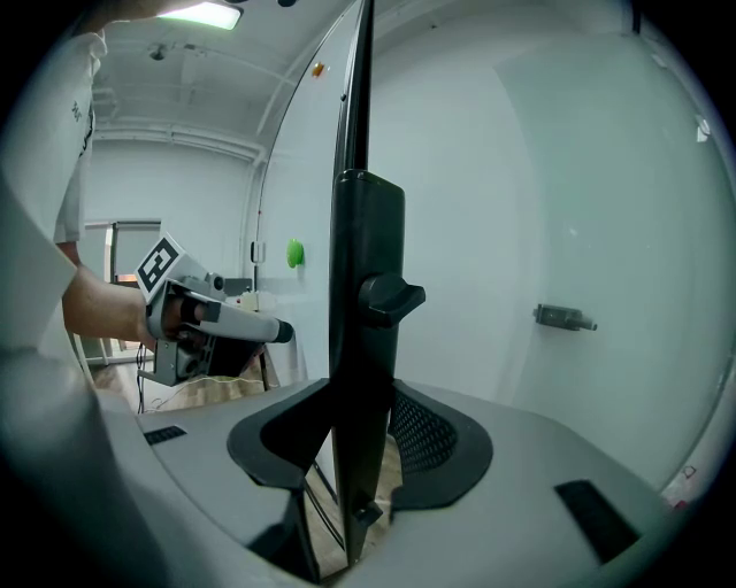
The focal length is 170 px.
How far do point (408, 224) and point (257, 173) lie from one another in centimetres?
302.4

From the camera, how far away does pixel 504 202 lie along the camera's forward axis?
0.177 metres

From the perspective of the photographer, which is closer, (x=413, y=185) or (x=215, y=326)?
(x=215, y=326)

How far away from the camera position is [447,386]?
0.243 metres

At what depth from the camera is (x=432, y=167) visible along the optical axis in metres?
0.237

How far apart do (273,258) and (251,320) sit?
2.292 ft

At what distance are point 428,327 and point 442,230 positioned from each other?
6.04 inches

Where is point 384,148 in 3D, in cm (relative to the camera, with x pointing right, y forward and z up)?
(3.9, 29.6, 29.9)

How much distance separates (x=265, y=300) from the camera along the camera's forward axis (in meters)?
0.858

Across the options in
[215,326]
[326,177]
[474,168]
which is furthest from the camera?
[326,177]

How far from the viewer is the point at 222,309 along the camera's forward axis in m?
0.138

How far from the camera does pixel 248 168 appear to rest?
1.985m

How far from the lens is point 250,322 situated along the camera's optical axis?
150mm

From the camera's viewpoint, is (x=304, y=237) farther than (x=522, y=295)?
Yes

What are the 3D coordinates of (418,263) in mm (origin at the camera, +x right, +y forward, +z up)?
(85, 272, 48)

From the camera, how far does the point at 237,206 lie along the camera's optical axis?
2.002 metres

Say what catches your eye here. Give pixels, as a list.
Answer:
- knob (391, 296)

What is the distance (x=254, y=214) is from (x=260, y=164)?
823 millimetres
